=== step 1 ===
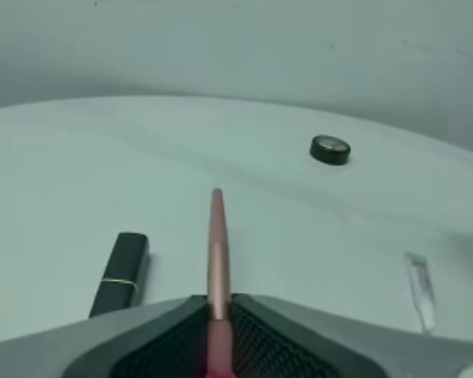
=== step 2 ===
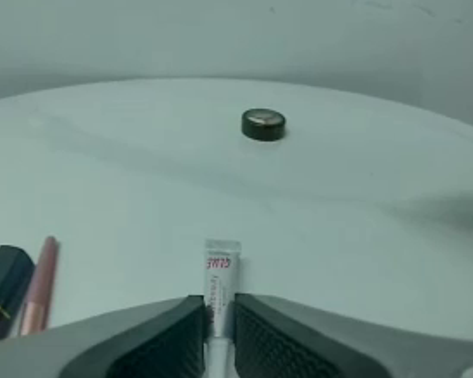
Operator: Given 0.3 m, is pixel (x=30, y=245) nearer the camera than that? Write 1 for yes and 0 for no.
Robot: 1
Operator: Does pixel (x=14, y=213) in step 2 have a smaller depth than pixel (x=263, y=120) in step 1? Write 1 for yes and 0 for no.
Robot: 1
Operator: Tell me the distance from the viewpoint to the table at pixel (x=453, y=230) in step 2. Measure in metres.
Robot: 0.187 m
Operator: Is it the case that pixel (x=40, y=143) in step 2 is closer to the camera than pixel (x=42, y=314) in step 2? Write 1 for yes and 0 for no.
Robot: 0
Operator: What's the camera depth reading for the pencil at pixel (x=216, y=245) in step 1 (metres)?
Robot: 0.139 m
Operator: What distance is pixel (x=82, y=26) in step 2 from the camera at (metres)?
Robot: 0.359 m
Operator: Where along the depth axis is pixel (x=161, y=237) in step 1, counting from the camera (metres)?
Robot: 0.180 m
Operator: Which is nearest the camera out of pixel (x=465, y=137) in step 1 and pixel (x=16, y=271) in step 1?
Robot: pixel (x=16, y=271) in step 1
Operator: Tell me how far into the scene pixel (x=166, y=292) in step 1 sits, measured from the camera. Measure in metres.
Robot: 0.144 m
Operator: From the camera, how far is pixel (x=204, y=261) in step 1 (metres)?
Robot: 0.168 m
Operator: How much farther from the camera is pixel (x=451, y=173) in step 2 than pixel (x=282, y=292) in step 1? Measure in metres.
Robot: 0.105 m
